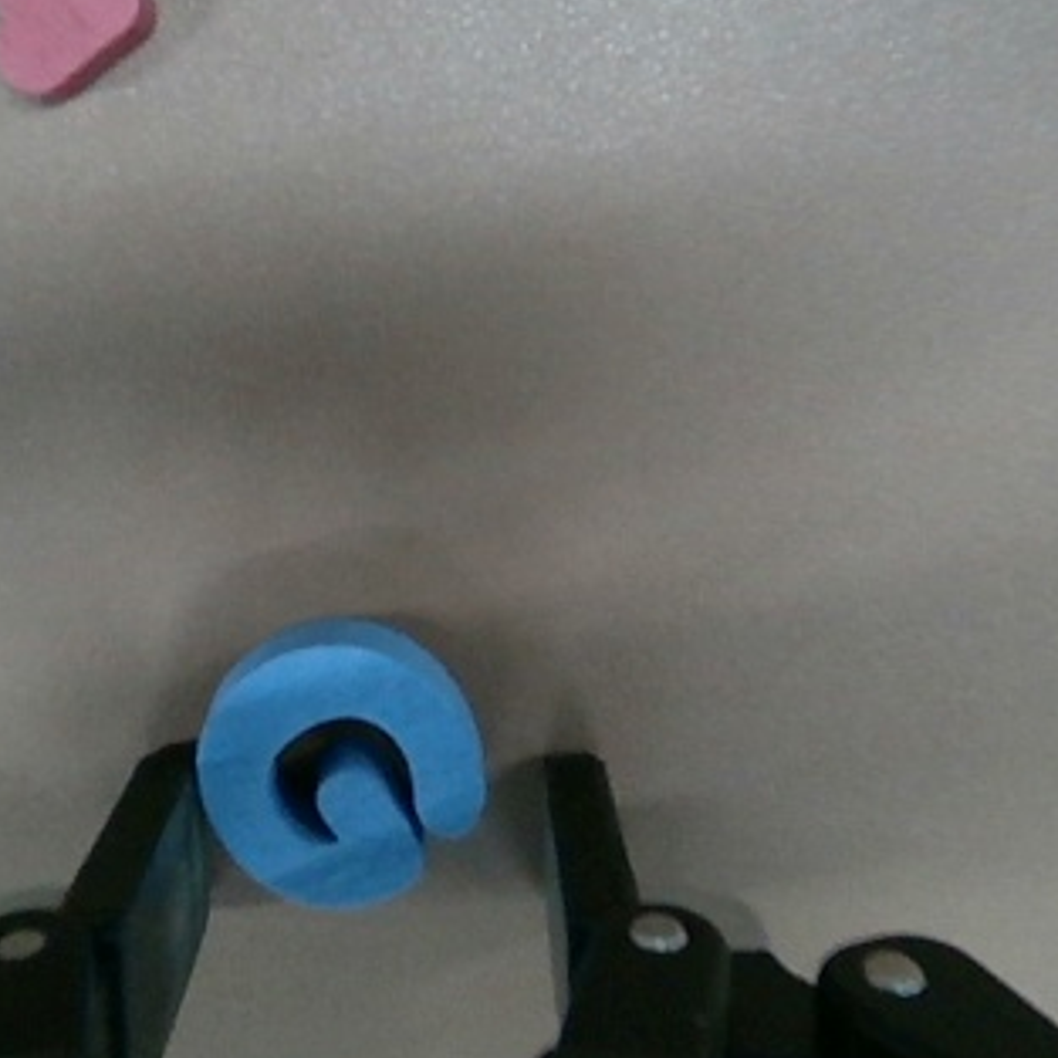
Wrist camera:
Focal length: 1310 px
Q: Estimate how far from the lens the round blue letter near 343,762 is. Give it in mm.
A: 141 millimetres
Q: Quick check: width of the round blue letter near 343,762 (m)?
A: 0.032 metres
